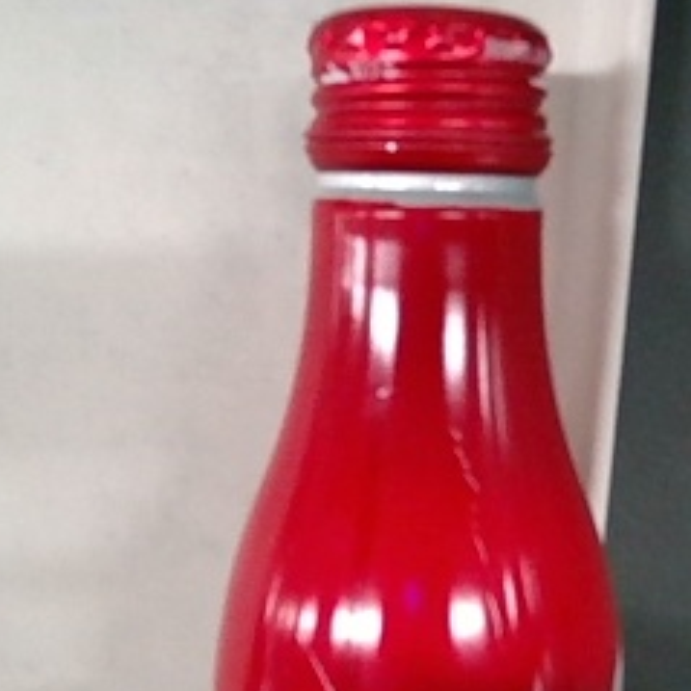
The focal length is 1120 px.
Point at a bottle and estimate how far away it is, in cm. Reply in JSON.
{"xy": [420, 654], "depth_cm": 11.8}
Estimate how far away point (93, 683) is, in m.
0.190
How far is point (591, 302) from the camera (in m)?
0.175
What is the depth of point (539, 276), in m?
0.130
